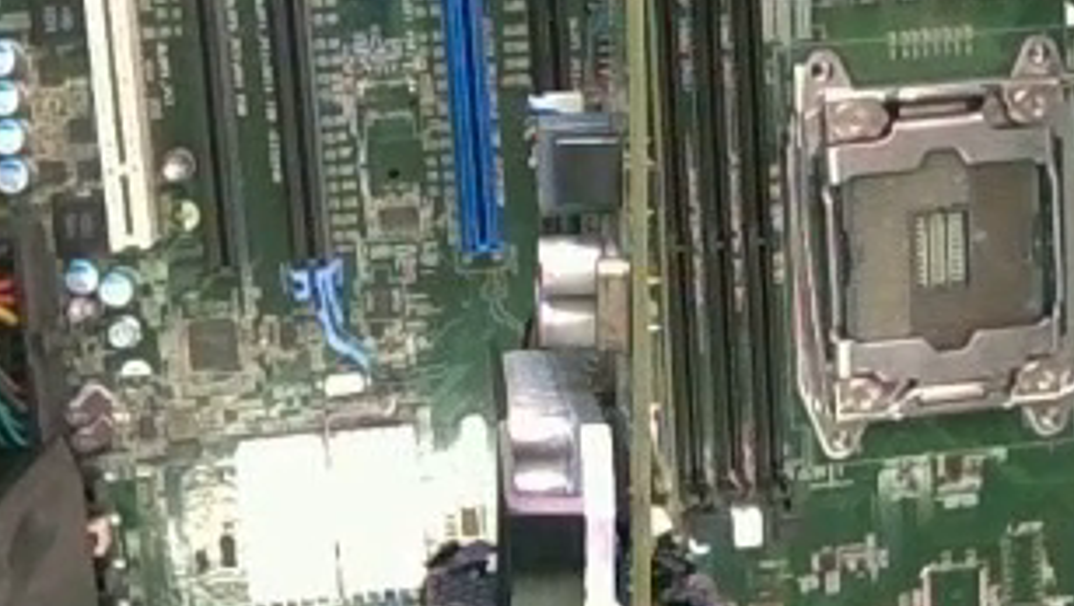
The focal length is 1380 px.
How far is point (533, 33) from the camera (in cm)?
33.3
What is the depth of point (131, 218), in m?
0.32
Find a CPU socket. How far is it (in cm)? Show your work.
Pixel: (935, 194)
Edge pixels: (930, 90), (945, 412)
Apparent size = sqrt((945 - 930)^2 + (412 - 90)^2) = 322 px
Actual size: about 8.2 cm
Distance = focal length * actual size / apparent size = 1380 * 8.2 / 322 = 35.1 cm
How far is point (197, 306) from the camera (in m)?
0.34
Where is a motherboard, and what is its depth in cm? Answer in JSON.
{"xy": [960, 264], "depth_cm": 34.8}
